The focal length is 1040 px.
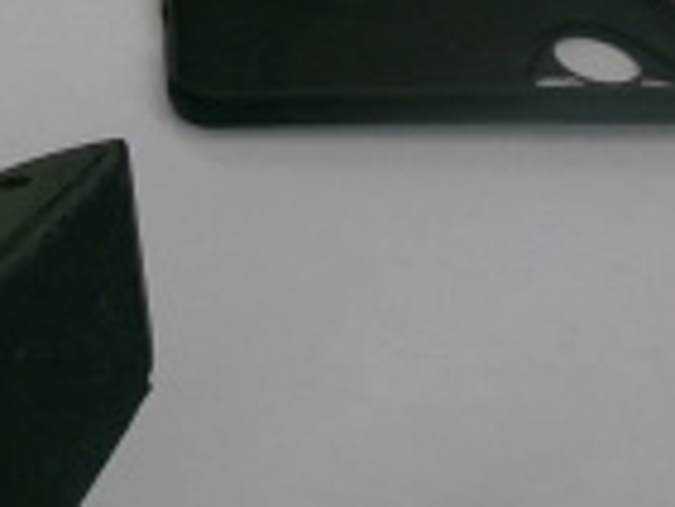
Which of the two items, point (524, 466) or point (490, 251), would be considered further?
point (490, 251)

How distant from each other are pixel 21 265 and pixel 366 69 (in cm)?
23.1

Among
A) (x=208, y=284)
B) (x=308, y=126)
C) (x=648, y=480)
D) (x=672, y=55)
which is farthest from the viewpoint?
(x=672, y=55)

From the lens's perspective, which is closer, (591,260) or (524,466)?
(524,466)

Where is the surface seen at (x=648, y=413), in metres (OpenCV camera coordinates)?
(0.068, 0.035, 0.222)

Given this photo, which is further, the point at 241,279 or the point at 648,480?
the point at 241,279

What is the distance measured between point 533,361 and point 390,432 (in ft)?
0.127

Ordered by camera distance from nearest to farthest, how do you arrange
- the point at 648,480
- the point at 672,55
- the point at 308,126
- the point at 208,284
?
the point at 648,480 → the point at 208,284 → the point at 308,126 → the point at 672,55

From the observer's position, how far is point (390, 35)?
1.031 ft

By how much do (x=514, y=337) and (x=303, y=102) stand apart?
8.6 cm

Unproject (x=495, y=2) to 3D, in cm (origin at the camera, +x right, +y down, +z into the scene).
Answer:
(5.2, -8.2, 33.2)

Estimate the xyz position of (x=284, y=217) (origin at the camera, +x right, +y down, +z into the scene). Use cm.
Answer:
(-1.2, -0.9, 25.5)

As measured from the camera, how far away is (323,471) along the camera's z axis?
0.206 metres

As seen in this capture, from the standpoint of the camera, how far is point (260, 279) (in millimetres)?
240

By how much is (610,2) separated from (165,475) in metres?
0.223

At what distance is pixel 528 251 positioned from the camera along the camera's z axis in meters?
0.255

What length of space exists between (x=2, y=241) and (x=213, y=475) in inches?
5.11

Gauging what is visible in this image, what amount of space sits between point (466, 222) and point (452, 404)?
57 mm

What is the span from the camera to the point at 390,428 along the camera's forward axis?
214 millimetres

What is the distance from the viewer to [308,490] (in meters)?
0.202

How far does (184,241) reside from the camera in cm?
24.7

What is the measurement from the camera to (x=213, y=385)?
0.218 meters

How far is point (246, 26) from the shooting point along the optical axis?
309mm
